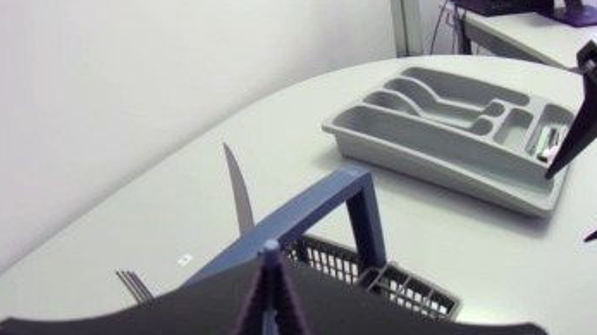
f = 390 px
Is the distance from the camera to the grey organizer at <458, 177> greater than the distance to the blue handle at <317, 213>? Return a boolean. True
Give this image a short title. Cutlery tray and basket on table
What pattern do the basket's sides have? They have a grid of small openings.
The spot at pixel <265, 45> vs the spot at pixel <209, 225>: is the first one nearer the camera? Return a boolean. False
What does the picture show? A pale table holds a grey cutlery tray, a dark basket with a blue handle, and some cutlery, with parts of a dark gripper in view.
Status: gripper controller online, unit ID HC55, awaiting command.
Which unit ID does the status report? The status reports unit ID HC55.
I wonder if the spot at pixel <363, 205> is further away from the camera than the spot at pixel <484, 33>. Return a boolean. False
